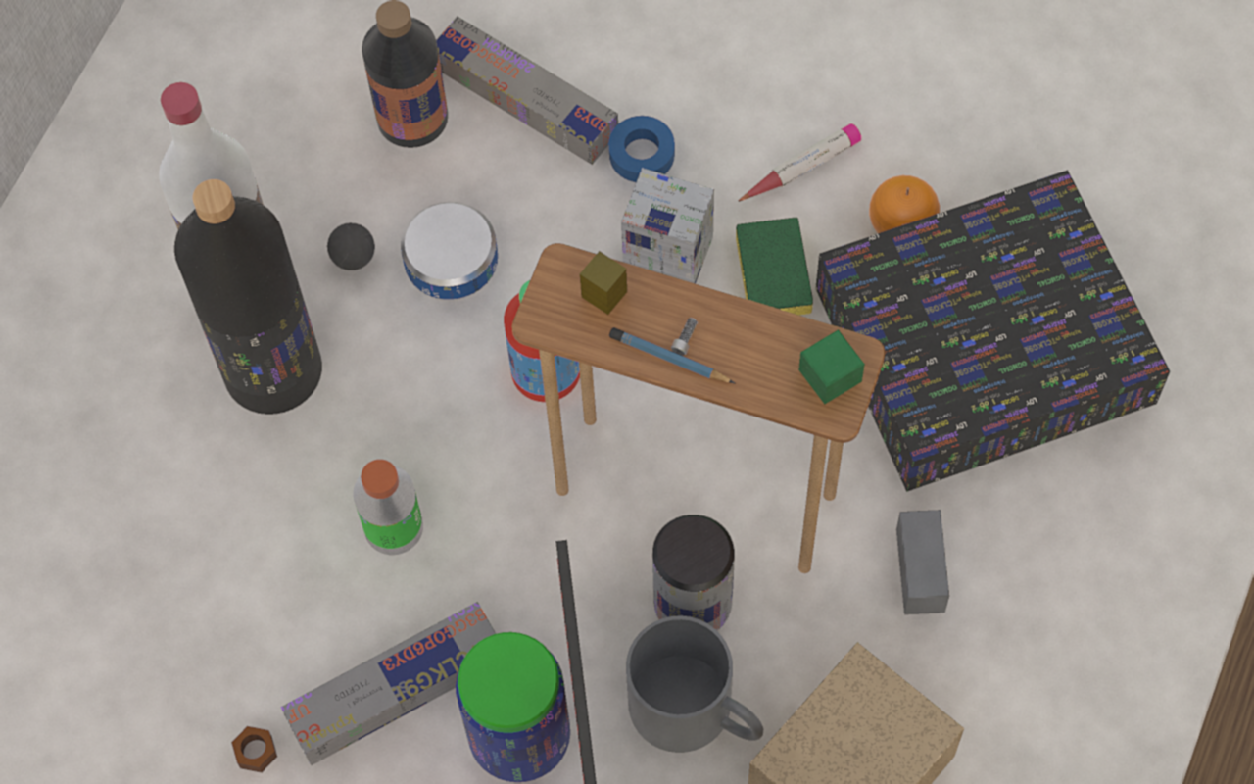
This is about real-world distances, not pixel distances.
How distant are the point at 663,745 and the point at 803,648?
5.78 inches

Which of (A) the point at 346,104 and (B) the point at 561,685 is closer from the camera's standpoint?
(B) the point at 561,685

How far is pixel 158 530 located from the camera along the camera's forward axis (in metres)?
2.129

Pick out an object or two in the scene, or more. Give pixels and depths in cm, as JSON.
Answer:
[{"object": "jar", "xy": [513, 707], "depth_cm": 190.4}, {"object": "ball", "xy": [351, 246], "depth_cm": 219.5}]

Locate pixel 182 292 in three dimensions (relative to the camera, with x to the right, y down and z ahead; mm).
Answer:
(-398, -89, 2225)

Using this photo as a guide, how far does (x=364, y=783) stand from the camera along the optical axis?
6.665 ft

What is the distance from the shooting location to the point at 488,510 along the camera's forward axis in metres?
2.130

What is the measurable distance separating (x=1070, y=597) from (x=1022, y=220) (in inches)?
13.06

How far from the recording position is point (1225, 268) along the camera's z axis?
2213 millimetres

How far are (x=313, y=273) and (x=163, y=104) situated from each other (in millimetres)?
311

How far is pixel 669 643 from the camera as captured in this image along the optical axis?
6.681 feet

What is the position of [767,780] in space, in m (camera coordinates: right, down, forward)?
(0.110, 0.305, 1.951)

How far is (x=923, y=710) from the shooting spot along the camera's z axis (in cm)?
196.4

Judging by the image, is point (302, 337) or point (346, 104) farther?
point (346, 104)

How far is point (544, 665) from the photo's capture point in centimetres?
191.7

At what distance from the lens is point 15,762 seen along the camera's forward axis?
6.709ft

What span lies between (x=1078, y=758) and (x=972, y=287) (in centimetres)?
40.9

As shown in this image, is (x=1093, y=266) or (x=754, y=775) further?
(x=1093, y=266)
